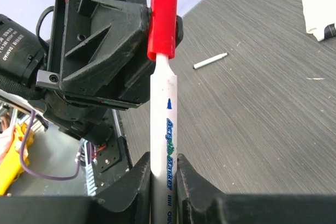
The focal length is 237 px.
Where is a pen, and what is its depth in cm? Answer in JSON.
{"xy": [164, 121], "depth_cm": 10.4}
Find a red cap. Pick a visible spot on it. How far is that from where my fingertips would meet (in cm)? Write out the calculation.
Where the fingertips would meet: at (162, 158), depth ≈ 14.9 cm
Red cap: at (163, 25), depth ≈ 10.3 cm
Ahead = object depth - fingertip depth = 10.3 - 14.9 = -4.6 cm
Right of the fingertips ≈ 0.1 cm
Down from the fingertips ≈ -6.3 cm
Total distance = sqrt(ahead^2 + right^2 + down^2) = sqrt((-4.6)^2 + 0.1^2 + (-6.3)^2) = 7.8 cm
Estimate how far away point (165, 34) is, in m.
0.103
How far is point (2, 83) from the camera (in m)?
0.227
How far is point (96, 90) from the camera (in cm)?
14.9
